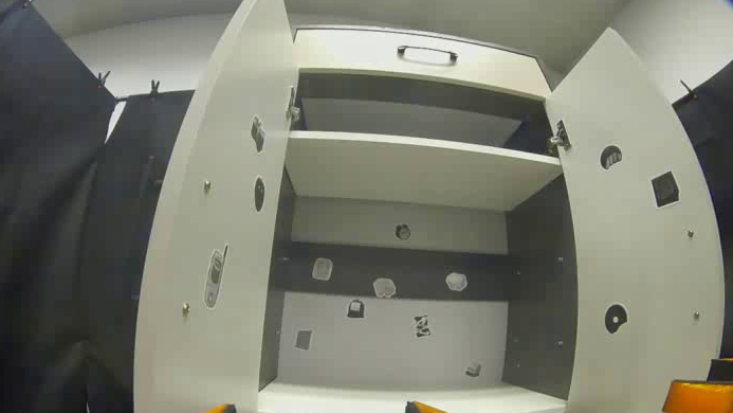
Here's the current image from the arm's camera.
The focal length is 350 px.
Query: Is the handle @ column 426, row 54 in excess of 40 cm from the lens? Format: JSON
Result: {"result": true}
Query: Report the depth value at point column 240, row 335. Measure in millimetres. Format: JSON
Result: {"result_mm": 294}
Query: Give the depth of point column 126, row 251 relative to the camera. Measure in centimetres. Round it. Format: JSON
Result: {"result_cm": 80}
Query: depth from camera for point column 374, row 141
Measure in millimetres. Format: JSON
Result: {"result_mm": 524}
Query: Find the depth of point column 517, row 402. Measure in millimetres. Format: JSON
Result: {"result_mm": 434}
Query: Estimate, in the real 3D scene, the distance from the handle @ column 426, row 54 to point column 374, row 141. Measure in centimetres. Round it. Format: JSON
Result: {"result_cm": 25}
